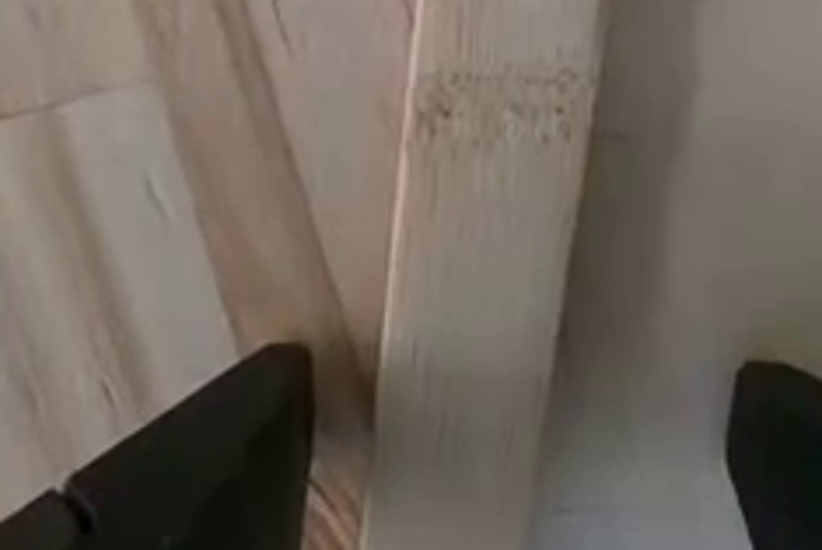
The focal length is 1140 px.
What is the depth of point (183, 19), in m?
0.10
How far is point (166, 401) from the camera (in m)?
0.11
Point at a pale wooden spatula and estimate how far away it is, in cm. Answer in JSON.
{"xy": [477, 285], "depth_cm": 10.0}
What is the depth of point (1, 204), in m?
0.11
